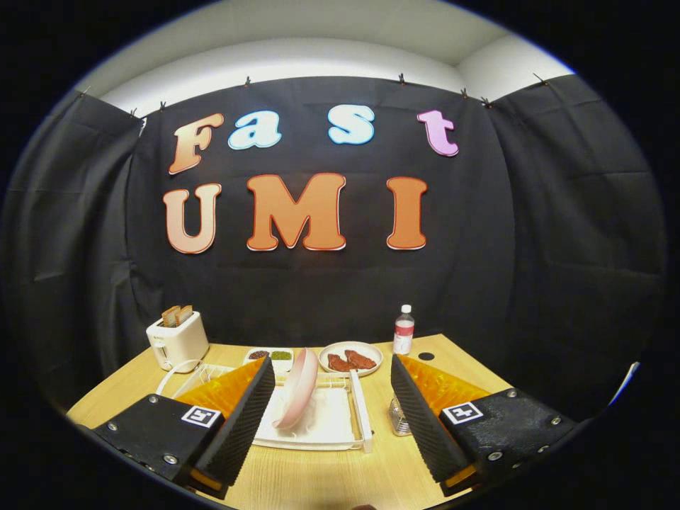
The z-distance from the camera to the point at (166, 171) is 70.6 cm.
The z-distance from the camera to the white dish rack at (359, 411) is 28.1 cm.
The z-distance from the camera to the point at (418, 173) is 80.8 cm.
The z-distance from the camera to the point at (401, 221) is 80.9 cm.
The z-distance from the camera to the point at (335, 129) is 77.0 cm.
